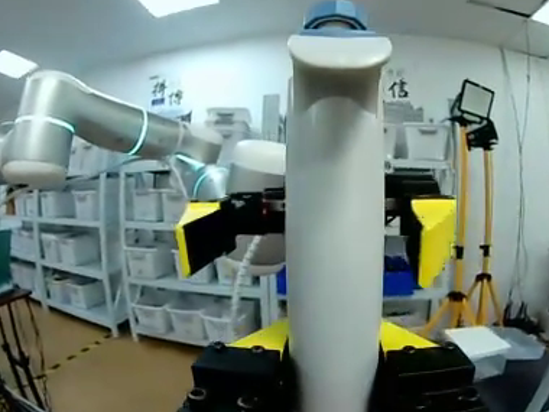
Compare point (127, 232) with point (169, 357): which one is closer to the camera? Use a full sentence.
Of point (127, 232) and point (169, 357), the camera is closer to point (169, 357).
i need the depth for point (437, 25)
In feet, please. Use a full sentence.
The estimated depth of point (437, 25) from the camera is 6.5 feet.
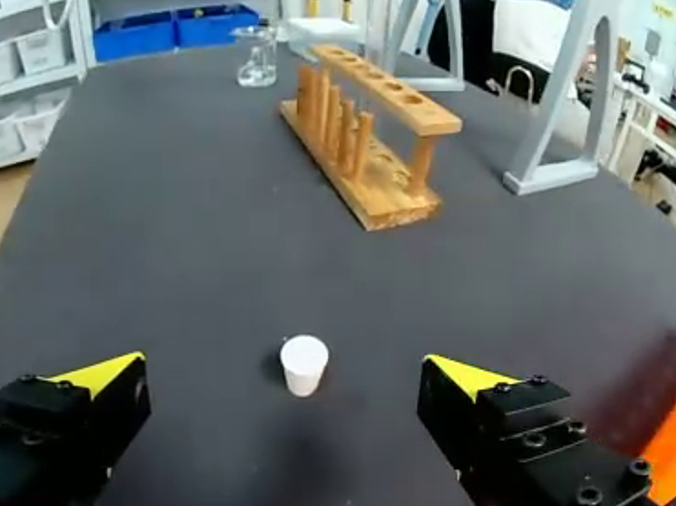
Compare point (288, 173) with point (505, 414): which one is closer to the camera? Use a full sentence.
Of point (288, 173) and point (505, 414), the camera is closer to point (505, 414).
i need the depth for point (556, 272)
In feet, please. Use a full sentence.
The estimated depth of point (556, 272) from the camera is 0.9 feet.
